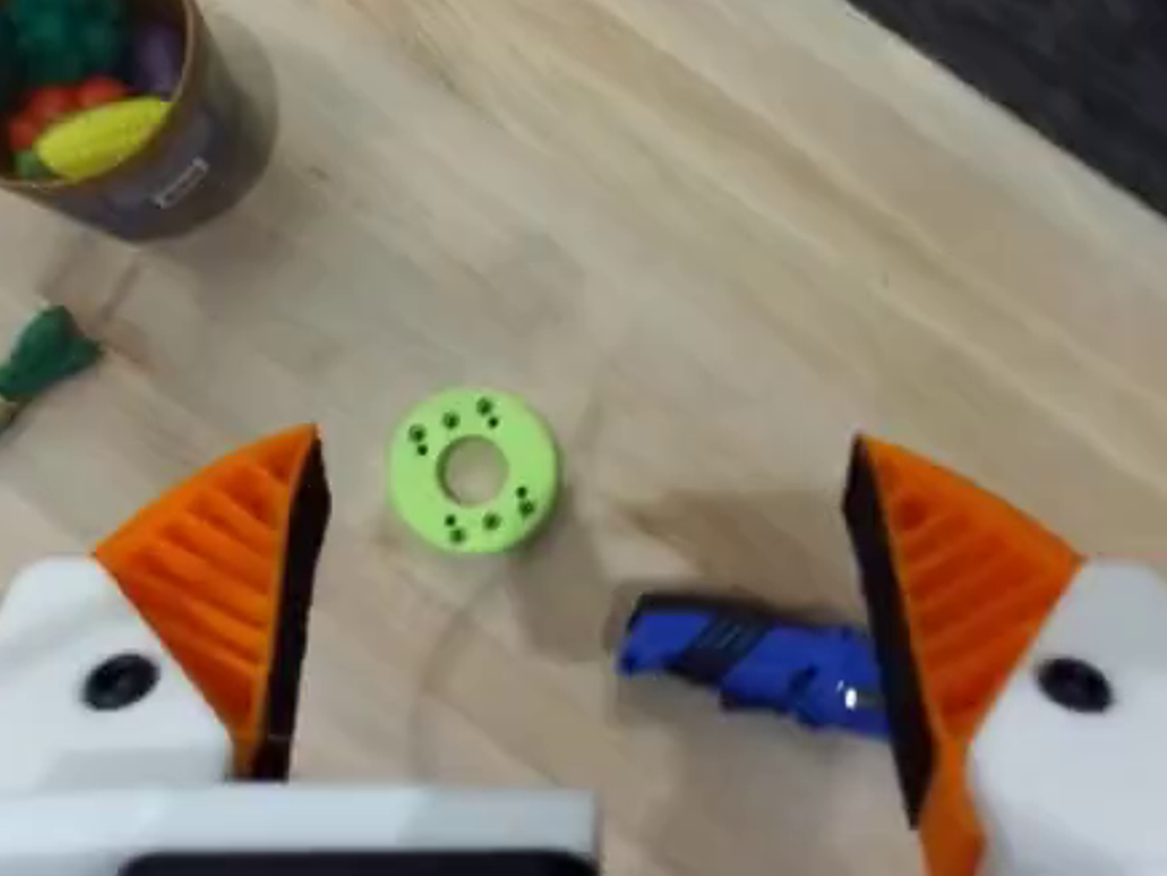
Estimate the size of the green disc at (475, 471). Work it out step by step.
Real size ≈ 8.8 cm
Edges: (389, 471), (558, 471)
Size in pixels = 558 − 389 = 169 px
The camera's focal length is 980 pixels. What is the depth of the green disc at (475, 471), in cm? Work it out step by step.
Distance from the camera = focal length × real size ÷ size in pixels = 980 × 8.8 ÷ 169 = 51.0 cm
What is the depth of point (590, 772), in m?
0.51
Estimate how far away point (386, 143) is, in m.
0.55
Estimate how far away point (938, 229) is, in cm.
54.3
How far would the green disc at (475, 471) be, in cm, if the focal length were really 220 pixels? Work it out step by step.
Distance from the camera = focal length × real size ÷ size in pixels = 220 × 8.8 ÷ 169 = 11.5 cm
